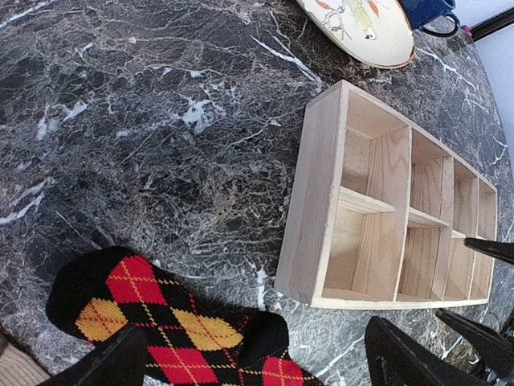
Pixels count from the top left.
How far away from the viewer does the argyle sock sit?
Answer: 154 millimeters
Exercise: find the lateral displacement from the fingertips to the wooden tray seen at (386, 204).
Answer: right 106 millimeters
sideways move needed to align with the argyle sock?
Answer: left 94 millimeters
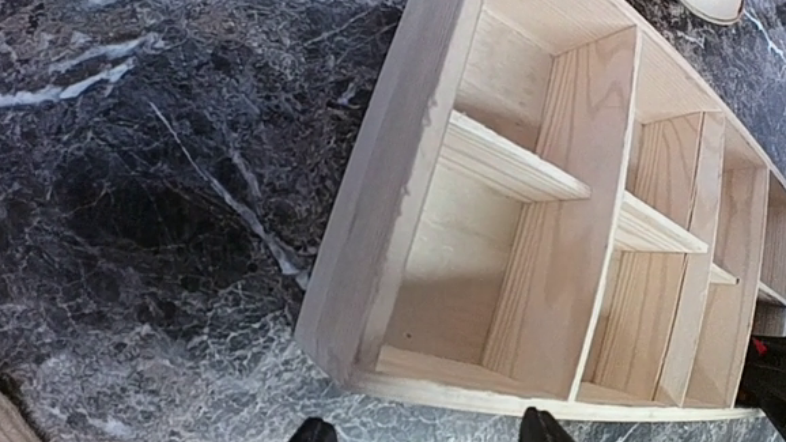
How far away from the viewer does the wooden tray seen at (558, 214) sit?
Answer: 174 millimeters
Exercise: find the lateral displacement from the fingertips to the wooden tray seen at (558, 214).
Answer: right 51 millimeters
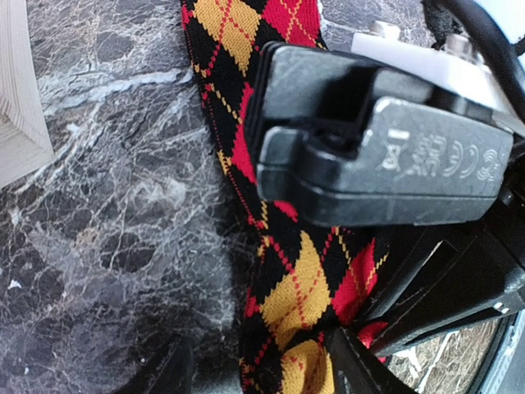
How far away from the viewer does the argyle sock seen at (314, 277) sit?
Answer: 108 millimeters
Exercise: find the lateral displacement from the fingertips to the argyle sock seen at (314, 277).
Answer: right 21 millimeters
